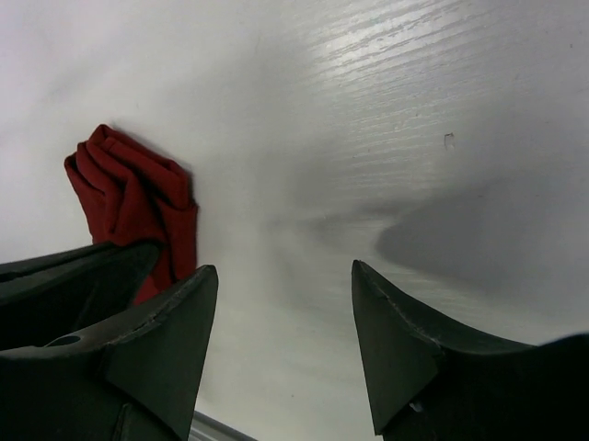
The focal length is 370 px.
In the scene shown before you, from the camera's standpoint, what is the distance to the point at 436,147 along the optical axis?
121 mm

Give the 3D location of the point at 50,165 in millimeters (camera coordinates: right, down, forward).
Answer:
(-214, -50, 312)

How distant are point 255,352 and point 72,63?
220 millimetres

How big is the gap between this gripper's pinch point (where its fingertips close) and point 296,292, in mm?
51

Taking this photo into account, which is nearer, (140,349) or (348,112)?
(140,349)

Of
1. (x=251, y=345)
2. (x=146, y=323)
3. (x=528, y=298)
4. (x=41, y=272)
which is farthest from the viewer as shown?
(x=251, y=345)

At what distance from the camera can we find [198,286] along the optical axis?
0.119m

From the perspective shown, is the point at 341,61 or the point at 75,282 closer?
the point at 341,61

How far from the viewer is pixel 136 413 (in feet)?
0.245

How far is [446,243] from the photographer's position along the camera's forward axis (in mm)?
134

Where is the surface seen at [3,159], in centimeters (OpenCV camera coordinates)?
(-30.5, -6.6, 37.4)

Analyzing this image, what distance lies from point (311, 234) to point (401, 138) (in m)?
0.064

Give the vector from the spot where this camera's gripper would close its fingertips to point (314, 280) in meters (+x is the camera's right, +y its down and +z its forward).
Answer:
(0.014, 0.010, 0.036)

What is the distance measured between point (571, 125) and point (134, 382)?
4.93 inches

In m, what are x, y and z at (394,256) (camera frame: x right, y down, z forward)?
(0.040, 0.014, 0.150)

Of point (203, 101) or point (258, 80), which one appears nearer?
point (258, 80)

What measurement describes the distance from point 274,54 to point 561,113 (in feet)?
0.320

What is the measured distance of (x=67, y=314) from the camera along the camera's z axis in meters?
0.178

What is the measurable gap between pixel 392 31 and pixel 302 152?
58 millimetres

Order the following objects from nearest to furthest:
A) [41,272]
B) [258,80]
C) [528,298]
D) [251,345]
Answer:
[528,298], [258,80], [41,272], [251,345]

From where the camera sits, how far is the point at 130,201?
0.197 metres

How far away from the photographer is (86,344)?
2.75 inches

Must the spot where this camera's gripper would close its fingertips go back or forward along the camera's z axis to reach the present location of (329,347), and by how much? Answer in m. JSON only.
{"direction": "forward", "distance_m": 0.052}

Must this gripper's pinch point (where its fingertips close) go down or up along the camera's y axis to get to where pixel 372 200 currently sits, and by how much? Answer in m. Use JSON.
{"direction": "up", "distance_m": 0.028}

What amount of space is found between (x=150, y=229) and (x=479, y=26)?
0.592 feet

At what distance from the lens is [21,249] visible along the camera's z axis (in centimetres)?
49.3

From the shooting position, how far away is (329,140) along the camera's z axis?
0.471ft
